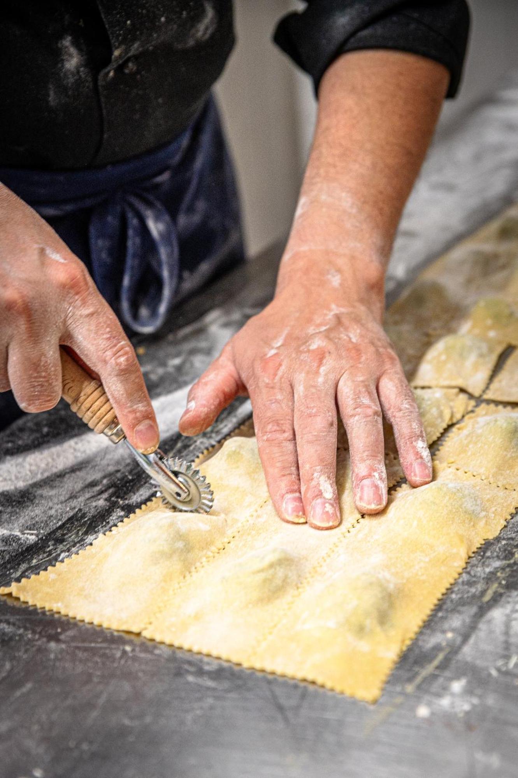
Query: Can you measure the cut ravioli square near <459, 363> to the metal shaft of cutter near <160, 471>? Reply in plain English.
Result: A straight line from the cut ravioli square near <459, 363> to the metal shaft of cutter near <160, 471> would be 20.9 cm long.
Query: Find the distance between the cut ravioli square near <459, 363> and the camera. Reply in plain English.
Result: The cut ravioli square near <459, 363> is at a depth of 64.8 cm.
